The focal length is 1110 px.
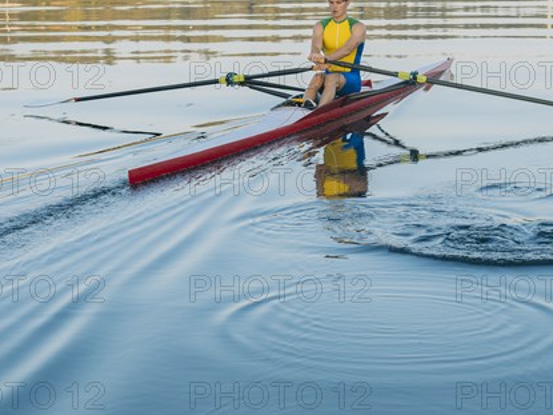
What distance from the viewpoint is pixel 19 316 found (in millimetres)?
7528

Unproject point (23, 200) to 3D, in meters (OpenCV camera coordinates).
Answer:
(-2.36, -0.06, 10.46)

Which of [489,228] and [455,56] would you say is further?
[455,56]

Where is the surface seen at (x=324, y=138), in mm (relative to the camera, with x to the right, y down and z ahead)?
(617, -891, 14269)

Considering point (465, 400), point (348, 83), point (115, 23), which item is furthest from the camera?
point (115, 23)

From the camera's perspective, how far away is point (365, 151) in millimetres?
13634

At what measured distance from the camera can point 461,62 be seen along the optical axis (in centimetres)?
2171

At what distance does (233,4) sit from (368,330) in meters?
30.2

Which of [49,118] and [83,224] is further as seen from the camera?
[49,118]

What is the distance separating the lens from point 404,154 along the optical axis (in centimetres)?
1347

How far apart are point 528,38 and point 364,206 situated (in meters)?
16.2

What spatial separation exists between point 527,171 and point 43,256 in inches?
227

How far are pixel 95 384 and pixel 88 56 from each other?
17617 millimetres

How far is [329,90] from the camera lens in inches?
592

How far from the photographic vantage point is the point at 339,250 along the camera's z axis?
30.3 feet

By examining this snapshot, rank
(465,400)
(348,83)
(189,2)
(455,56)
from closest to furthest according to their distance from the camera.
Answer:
1. (465,400)
2. (348,83)
3. (455,56)
4. (189,2)

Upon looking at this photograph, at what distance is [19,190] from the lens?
10.9 meters

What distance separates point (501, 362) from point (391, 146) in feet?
24.1

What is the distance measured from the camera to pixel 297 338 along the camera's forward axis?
732cm

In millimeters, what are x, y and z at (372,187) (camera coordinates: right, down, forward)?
(998, -208, 11539)

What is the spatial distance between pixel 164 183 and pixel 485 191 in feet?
10.7

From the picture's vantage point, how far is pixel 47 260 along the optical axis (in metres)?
8.74

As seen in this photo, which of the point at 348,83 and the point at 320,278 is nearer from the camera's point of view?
the point at 320,278
